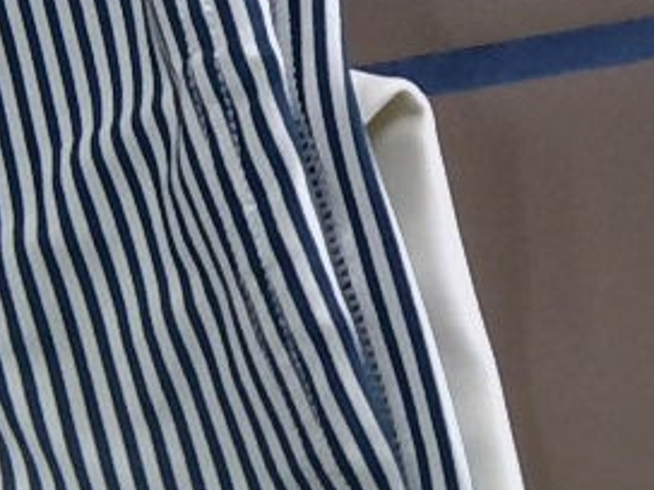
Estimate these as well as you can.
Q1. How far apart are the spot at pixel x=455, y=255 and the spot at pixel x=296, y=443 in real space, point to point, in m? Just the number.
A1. 0.056

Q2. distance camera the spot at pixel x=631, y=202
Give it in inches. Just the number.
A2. 9.9

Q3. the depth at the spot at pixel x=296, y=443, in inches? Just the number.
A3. 9.9

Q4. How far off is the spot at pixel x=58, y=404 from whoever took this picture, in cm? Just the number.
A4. 26.4

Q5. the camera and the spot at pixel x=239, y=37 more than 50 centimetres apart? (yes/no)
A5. no

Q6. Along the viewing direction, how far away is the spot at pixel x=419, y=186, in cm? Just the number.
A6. 25.1

